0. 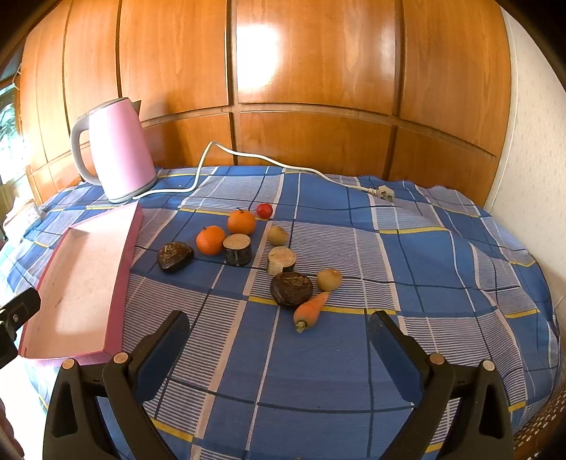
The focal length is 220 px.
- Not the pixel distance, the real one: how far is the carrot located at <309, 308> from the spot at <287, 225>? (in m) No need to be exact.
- Roughly 0.16 metres in a straight line.
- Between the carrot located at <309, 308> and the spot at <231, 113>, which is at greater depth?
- The spot at <231, 113>, it's more distant.
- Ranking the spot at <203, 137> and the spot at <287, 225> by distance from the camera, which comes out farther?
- I think the spot at <203, 137>.
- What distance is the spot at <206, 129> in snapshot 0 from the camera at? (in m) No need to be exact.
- Its depth is about 0.47 metres.
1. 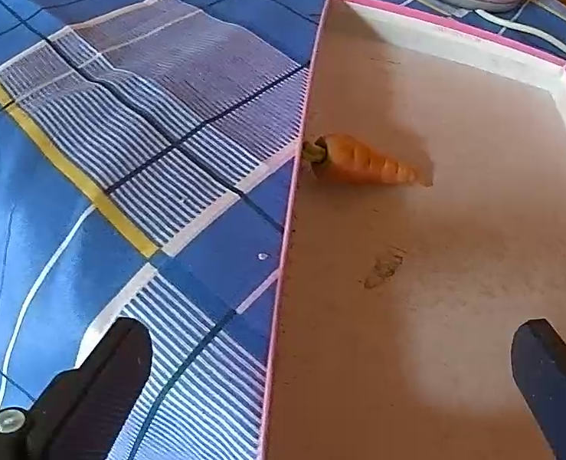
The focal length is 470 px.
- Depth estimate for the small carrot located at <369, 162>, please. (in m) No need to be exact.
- 0.20 metres, roughly.
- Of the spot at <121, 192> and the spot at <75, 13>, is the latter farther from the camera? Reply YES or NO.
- YES.
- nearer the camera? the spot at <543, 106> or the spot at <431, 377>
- The spot at <431, 377> is the nearer one.
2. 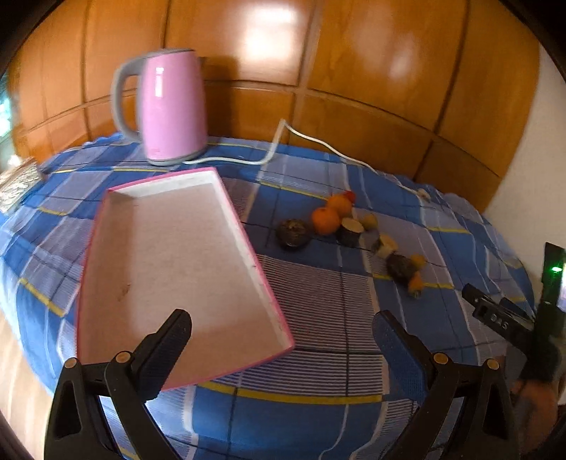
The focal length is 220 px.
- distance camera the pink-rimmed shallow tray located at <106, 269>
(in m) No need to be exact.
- 0.18 metres.
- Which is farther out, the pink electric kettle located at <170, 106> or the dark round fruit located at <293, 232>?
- The more distant is the pink electric kettle.
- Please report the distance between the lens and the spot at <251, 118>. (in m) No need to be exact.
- It's about 0.47 metres away.
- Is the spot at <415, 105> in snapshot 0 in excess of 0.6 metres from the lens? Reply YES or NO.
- NO.
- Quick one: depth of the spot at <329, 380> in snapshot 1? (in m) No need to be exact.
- That's 0.16 metres.
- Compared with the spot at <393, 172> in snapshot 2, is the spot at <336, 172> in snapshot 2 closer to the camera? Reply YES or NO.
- YES.
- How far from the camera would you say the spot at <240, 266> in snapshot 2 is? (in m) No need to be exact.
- 0.22 metres, roughly.
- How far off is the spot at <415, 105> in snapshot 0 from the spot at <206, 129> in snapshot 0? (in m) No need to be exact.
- I'd say 0.51 metres.
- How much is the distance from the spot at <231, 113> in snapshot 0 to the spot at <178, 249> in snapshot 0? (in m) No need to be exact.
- Roughly 0.38 metres.
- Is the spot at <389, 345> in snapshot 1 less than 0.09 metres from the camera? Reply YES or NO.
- NO.
